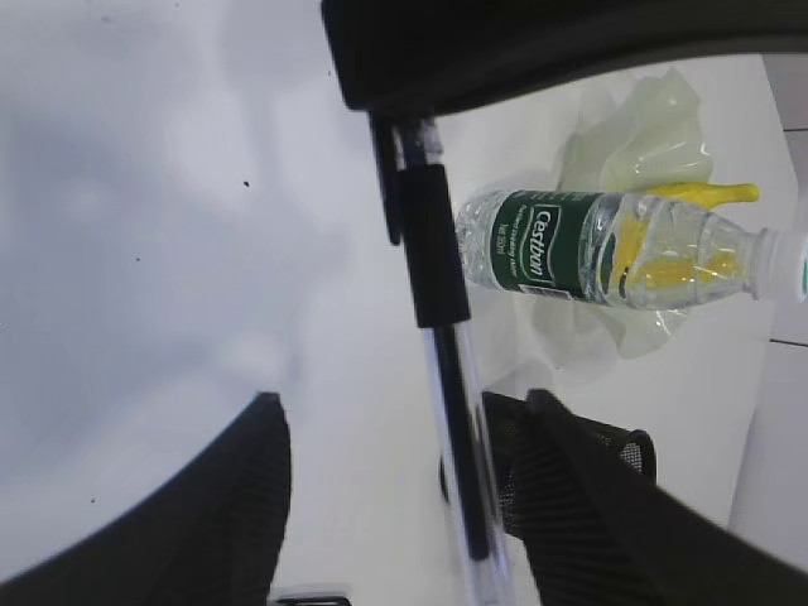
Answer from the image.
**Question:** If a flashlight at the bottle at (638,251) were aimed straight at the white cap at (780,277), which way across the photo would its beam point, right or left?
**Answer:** Right.

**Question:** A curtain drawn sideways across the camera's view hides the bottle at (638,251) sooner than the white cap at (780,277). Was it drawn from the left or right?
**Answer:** Left.

